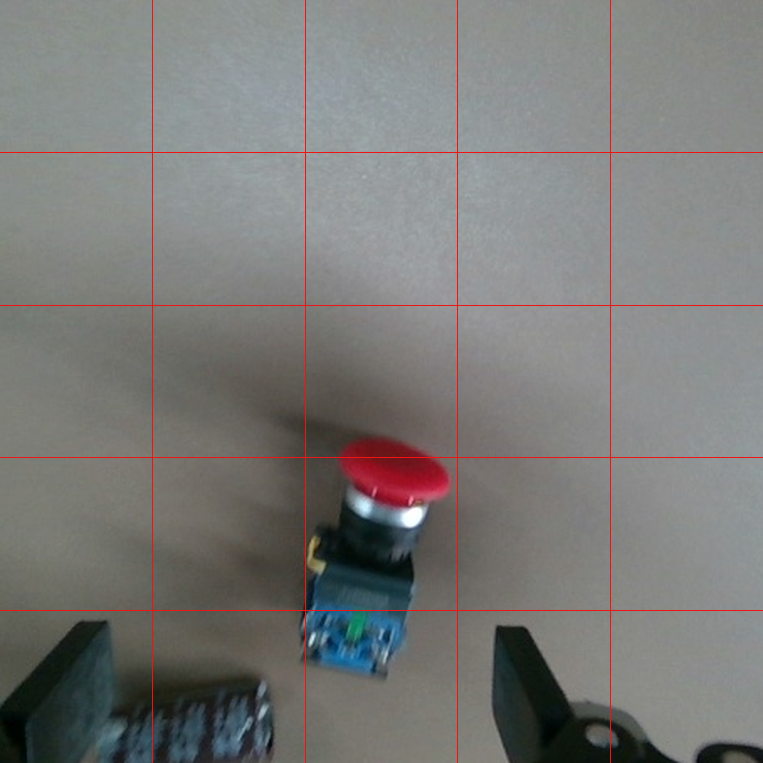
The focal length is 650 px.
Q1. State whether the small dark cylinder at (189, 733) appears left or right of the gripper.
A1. left

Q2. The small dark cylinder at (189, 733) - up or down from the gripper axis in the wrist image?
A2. down

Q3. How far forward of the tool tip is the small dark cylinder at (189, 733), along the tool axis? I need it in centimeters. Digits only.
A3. 7.1

